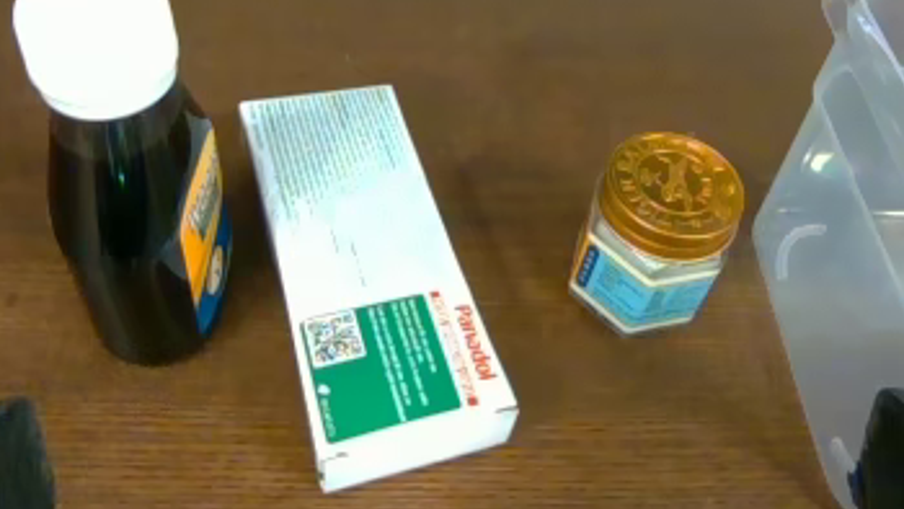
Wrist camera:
For a 2.1 centimetres opening, is the white-and-green box narrow enough?
Nope.
Which is at a greater distance from the camera, the white-and-green box or the white cap?
white-and-green box
Estimate the distance between the camera and the gold lid. I need it in centimetres. Number only.
22.5
